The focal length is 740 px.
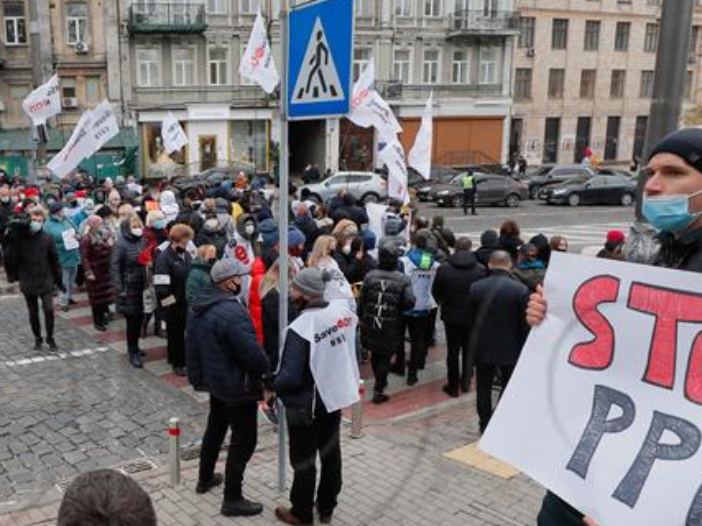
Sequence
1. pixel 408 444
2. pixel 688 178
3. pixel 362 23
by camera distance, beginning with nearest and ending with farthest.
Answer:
1. pixel 688 178
2. pixel 408 444
3. pixel 362 23

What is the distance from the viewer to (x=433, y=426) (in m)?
7.94

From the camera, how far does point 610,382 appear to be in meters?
2.64

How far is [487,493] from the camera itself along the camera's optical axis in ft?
20.7

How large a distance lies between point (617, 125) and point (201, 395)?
49.9 meters

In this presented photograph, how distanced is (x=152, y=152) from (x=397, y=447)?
1371 inches

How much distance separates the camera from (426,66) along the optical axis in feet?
148

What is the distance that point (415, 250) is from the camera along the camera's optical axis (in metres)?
9.85

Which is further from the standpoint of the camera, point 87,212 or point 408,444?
point 87,212

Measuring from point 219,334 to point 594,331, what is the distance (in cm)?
329

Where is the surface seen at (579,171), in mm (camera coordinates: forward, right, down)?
(34452, 9952, -3949)

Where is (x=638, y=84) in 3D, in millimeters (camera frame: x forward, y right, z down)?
(53492, 19141, -11884)

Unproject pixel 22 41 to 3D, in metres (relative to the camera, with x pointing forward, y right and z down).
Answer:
(38.41, -17.48, -11.74)

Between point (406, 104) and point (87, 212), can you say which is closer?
point (87, 212)

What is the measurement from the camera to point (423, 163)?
14915mm

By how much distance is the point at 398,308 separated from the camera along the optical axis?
27.1 ft

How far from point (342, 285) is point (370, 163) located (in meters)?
36.9

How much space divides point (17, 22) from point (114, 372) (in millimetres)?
35213

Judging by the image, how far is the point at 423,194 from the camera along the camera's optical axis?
32325 mm

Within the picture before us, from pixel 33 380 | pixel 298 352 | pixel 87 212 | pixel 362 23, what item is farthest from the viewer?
pixel 362 23

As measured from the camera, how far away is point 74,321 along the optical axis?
11686 mm

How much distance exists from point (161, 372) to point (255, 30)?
7821 mm

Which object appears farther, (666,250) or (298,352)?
(298,352)
